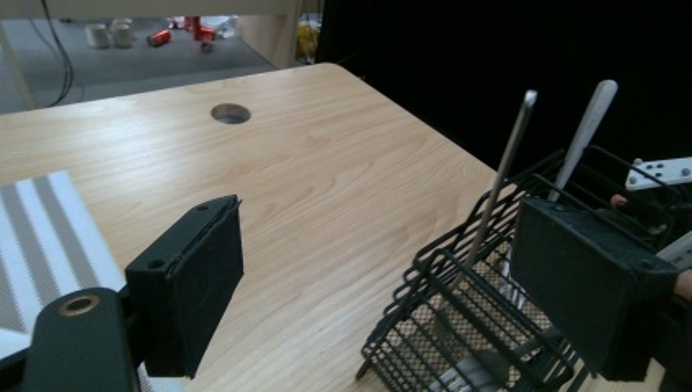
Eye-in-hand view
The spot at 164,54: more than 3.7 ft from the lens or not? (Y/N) Y.
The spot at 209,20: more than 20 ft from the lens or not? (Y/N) N.
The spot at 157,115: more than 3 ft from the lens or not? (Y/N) N.
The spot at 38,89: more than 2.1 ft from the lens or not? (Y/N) Y.
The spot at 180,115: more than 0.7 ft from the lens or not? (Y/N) Y.
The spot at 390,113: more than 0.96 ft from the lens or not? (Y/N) Y.
